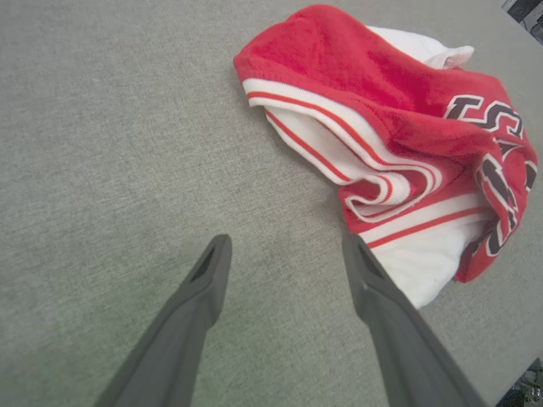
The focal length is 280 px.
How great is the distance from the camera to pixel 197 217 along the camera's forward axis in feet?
0.520

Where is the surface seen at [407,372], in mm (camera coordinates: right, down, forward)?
(30, 38, 56)

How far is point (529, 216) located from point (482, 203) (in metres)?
0.122

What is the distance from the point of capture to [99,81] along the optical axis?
189 millimetres

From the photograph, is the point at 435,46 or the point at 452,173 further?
the point at 435,46

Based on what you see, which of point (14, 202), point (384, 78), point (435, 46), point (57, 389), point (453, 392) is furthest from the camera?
point (435, 46)

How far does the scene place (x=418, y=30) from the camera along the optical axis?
30.0cm

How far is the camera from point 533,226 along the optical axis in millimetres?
217

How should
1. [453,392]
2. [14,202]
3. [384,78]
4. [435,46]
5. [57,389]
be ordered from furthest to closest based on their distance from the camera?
1. [435,46]
2. [384,78]
3. [14,202]
4. [57,389]
5. [453,392]

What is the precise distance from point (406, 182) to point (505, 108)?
0.098m

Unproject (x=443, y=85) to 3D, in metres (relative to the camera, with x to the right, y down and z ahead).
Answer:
(0.107, -0.074, 0.163)

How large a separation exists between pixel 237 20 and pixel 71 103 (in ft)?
0.497

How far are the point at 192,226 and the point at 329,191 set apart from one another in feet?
0.293

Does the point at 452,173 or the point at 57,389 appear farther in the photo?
the point at 452,173

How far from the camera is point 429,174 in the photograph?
0.459 ft

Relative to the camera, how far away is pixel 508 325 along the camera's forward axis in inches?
7.16

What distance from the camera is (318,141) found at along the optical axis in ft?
0.547

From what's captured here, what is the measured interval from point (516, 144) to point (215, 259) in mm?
202

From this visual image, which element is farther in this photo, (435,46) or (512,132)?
(435,46)

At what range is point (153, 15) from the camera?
23.1 cm

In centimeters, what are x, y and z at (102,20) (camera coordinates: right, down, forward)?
(-13.0, -14.1, 22.0)

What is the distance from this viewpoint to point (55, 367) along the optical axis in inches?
4.73

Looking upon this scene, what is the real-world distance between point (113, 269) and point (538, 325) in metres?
0.298
